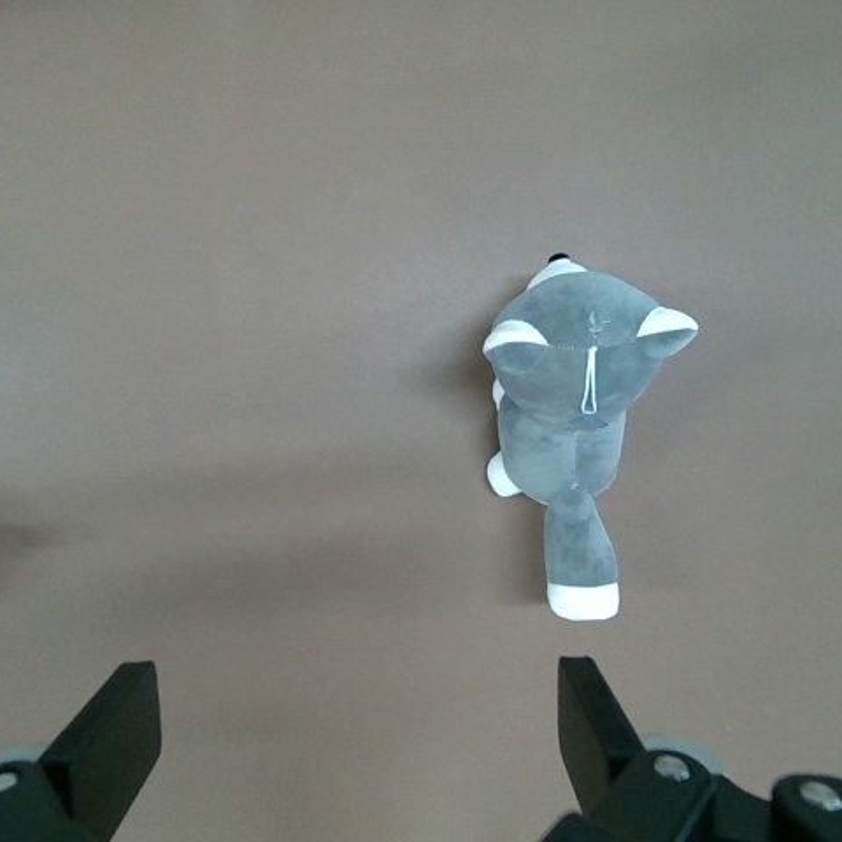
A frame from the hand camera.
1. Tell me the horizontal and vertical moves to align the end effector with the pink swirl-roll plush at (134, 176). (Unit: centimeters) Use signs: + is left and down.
not visible
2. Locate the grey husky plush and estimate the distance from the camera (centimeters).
(576, 430), 49.2 centimeters
